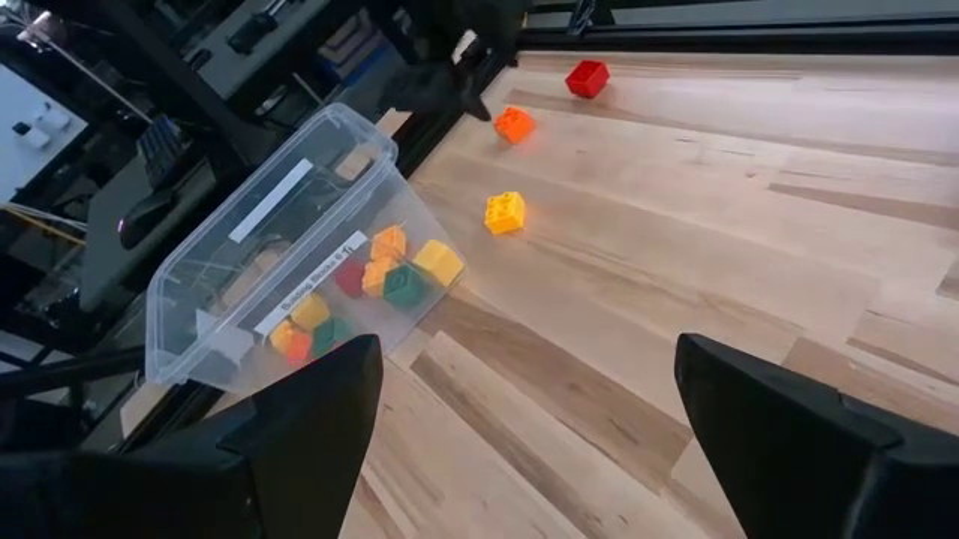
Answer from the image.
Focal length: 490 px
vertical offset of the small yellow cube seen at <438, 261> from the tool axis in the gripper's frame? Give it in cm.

It's 9.1 cm down.

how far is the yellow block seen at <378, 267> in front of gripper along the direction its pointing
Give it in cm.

27.4 cm from the fingertips.

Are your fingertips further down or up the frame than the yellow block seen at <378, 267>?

In the frame, the fingertips appear further down.

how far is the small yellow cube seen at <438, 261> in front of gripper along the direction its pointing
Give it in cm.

31.7 cm from the fingertips.

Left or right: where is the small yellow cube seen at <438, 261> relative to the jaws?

From what I can see, left.

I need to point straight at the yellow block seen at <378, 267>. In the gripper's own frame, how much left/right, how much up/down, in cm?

The gripper should go 10.0 cm to the left and 8.1 cm down.

